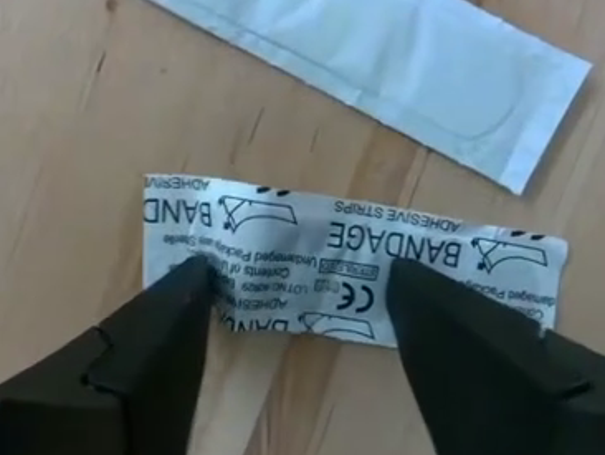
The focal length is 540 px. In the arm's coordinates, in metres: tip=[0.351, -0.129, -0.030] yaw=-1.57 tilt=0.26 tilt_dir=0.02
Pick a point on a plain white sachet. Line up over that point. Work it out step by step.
Plain white sachet: at (356, 33)
Spot straight below the gripper: (301, 290)
Gap right in the image: about 0.011 m
Gap up in the image: about 0.051 m
Image right, in the arm's axes = (cos(yaw), sin(yaw)) = (cos(-1.57), sin(-1.57)) = (0.001, -1.000)
Image up, in the arm's axes = (-sin(yaw), cos(yaw)) = (1.000, 0.001)
Move = gap right * image right + gap up * image up = 0.011 * (0.001, -1.000) + 0.051 * (1.000, 0.001) = (0.051, -0.011) m
New position = tip + move = (0.351, -0.129) + (0.051, -0.011) = (0.402, -0.140) m
Distance to move = sqrt(0.051^2 + (-0.011)^2) = 0.052 m
Lined up to begin with (within 0.02 m)? 0.052 >= 0.02, so no
